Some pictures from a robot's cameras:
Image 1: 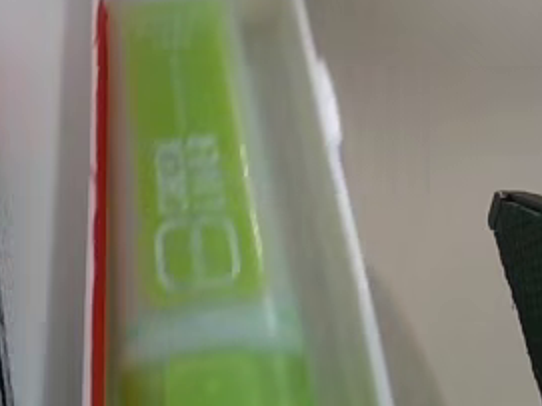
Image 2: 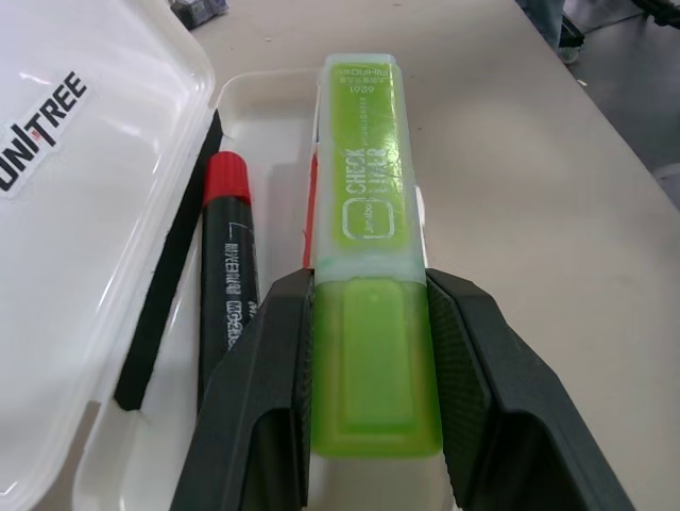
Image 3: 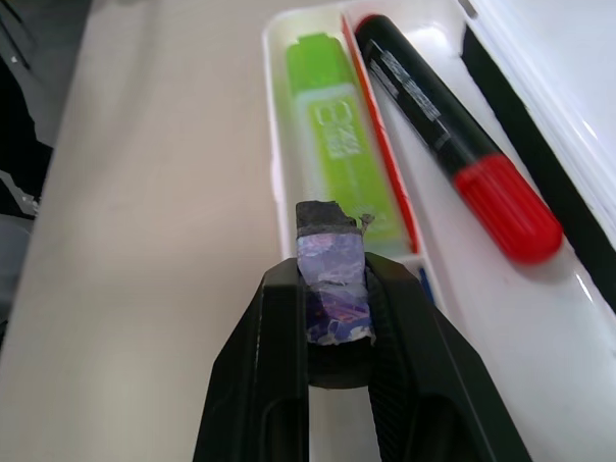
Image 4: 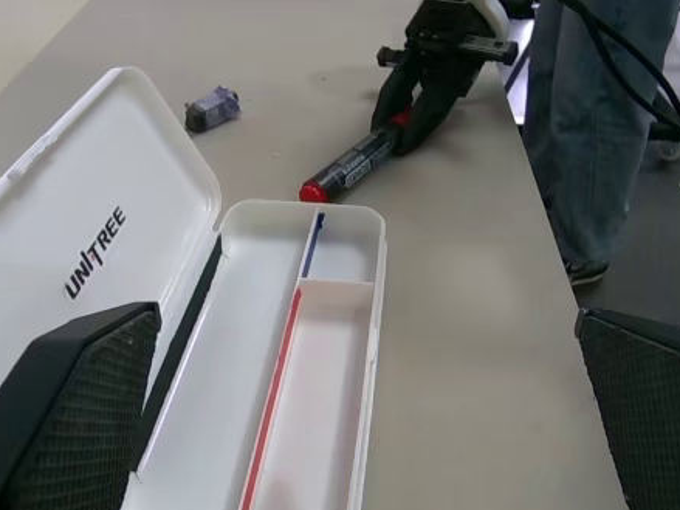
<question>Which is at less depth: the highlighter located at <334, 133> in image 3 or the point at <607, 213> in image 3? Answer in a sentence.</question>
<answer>It looks like the point at <607, 213> in image 3 is nearer.</answer>
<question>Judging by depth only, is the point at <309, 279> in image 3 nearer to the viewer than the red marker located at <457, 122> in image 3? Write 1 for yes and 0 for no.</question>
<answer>1</answer>
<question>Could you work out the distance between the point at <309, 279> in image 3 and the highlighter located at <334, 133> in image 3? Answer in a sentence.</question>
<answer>It comes to 8.4 cm.</answer>
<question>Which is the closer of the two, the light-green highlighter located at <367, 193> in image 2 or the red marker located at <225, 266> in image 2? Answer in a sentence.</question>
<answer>The light-green highlighter sits closer.</answer>
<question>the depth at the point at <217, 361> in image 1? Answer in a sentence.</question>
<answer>The camera is 10.6 cm from the point at <217, 361> in image 1.</answer>
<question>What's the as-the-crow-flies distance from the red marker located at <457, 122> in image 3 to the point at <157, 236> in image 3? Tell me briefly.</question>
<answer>Around 12.1 cm, point to point.</answer>
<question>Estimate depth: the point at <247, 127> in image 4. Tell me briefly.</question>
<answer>Roughly 42.9 cm from the viewpoint.</answer>
